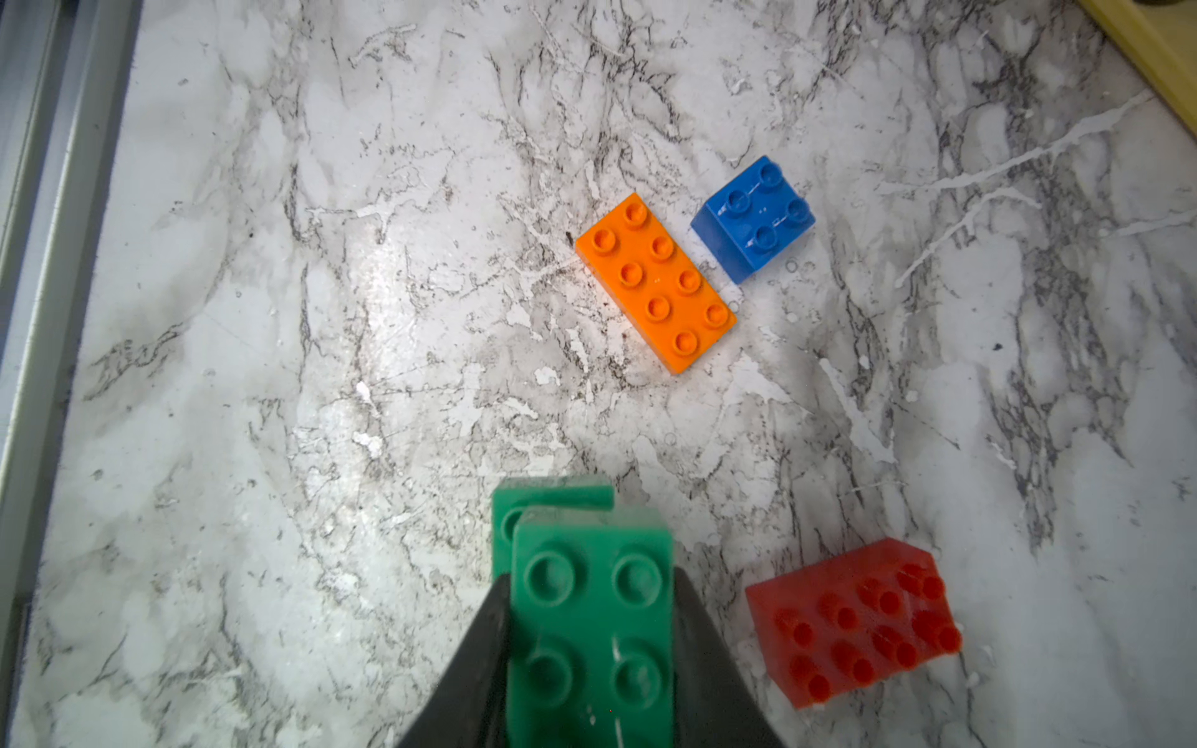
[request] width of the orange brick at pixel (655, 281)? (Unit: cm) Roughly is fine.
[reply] The orange brick at pixel (655, 281): about 3 centimeters.
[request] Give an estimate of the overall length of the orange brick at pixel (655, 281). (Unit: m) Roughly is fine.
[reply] I'd put the orange brick at pixel (655, 281) at 0.06 meters.
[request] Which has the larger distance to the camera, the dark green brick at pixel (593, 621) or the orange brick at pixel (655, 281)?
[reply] The orange brick is further.
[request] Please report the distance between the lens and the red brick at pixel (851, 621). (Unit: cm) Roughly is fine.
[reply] Roughly 14 centimeters.
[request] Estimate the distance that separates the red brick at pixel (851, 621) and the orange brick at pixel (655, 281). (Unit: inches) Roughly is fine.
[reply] It comes to 5 inches.
